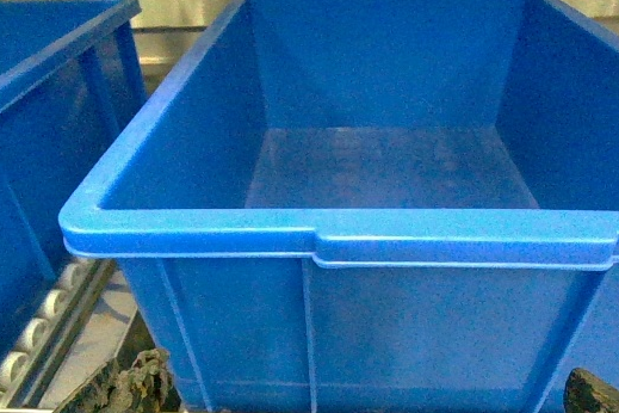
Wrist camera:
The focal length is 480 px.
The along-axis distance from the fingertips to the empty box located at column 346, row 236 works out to 9.2 centimetres.
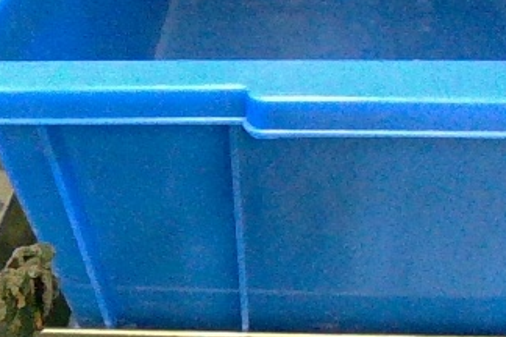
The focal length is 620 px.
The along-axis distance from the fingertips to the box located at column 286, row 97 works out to 9.0 centimetres.
